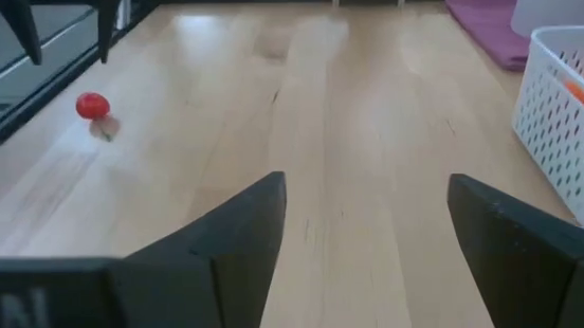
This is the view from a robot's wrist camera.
<question>Do we move right or left to line up with the red cherry?</question>
<answer>left</answer>
<question>Along the direction of approach, how far does the red cherry lie ahead of the tips, in millimetres? No need to be exact. Just the number.</question>
<answer>203</answer>
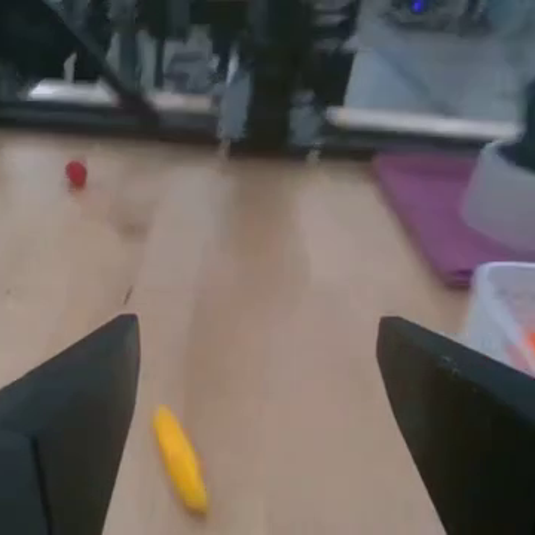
<question>Do we move right or left to line up with the yellow banana seen at column 179, row 454?</question>
<answer>left</answer>
<question>Along the direction of approach, how far does the yellow banana seen at column 179, row 454 lie ahead of the tips, in millimetres? No need to be exact. Just the number.</question>
<answer>106</answer>
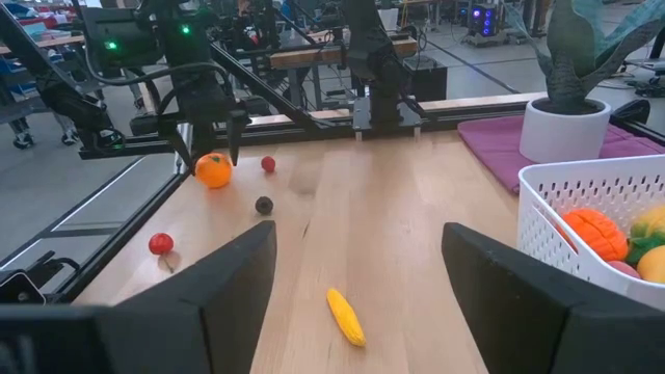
<question>Do we move right or left to line up with the red cherry seen at column 160, row 244?</question>
<answer>left</answer>
<question>Along the direction of approach, how far does the red cherry seen at column 160, row 244 lie ahead of the tips, in millimetres? No need to be exact. Just the number.</question>
<answer>244</answer>
